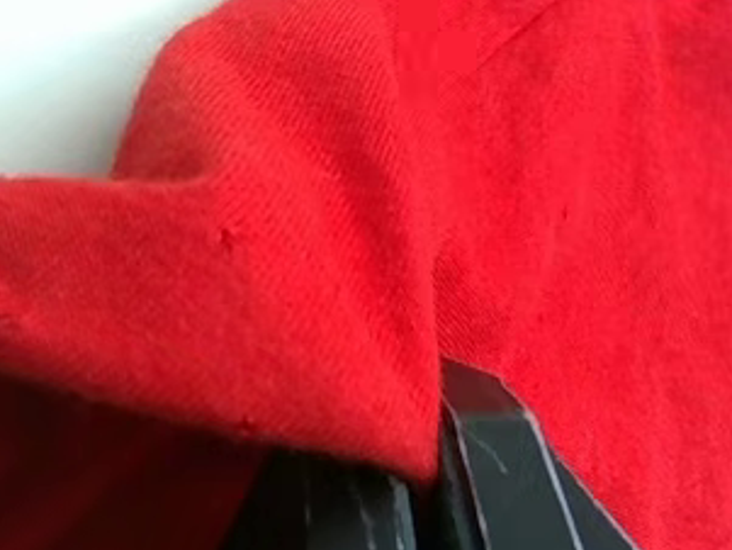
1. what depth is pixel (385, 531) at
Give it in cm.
6.4 centimetres.
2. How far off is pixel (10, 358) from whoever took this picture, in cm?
6.1 centimetres.
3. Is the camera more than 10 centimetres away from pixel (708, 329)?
Yes.
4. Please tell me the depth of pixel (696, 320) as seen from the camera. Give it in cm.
14.5 centimetres.
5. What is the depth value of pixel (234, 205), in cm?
6.8 centimetres.
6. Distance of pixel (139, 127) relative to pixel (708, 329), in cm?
9.4 centimetres.
